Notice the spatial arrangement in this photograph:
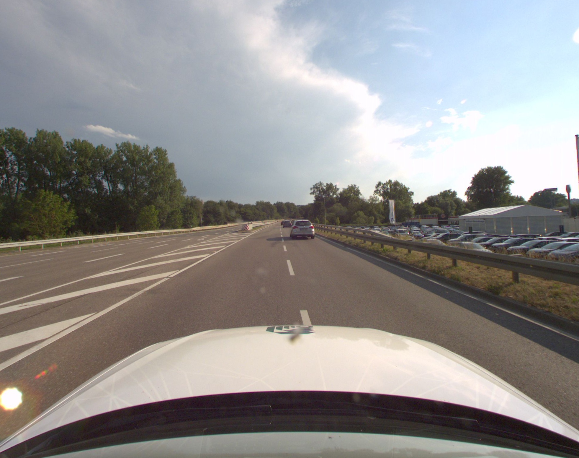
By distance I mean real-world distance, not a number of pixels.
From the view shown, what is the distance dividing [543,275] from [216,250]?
12767mm

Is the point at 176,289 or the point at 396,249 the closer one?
the point at 176,289

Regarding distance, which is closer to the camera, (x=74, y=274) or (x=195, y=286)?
(x=195, y=286)

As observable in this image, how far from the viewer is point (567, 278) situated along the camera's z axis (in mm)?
4480

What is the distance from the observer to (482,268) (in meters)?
7.46

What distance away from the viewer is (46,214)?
3992cm

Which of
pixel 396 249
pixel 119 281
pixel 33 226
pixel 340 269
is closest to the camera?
pixel 119 281

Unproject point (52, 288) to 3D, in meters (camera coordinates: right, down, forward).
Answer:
(-5.79, 1.42, 6.96)

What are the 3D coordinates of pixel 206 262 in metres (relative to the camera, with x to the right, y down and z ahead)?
(-3.10, 1.21, 10.68)

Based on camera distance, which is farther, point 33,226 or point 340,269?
point 33,226

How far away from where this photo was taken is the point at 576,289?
16.7 feet

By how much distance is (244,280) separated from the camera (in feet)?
24.0

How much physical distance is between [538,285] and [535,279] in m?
0.58

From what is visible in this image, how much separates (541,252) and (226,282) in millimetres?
7771

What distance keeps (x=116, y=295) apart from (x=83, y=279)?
2974 mm

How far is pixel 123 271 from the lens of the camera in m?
9.04

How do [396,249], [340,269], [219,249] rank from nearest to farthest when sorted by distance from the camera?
[340,269]
[396,249]
[219,249]

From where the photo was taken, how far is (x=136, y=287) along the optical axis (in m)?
6.74

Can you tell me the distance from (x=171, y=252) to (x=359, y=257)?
31.1 ft

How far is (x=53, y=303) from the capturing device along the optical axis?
5413 mm

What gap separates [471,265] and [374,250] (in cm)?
465

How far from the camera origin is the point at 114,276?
26.5ft

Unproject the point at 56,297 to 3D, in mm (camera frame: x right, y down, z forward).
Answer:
(-4781, 1385, 5866)
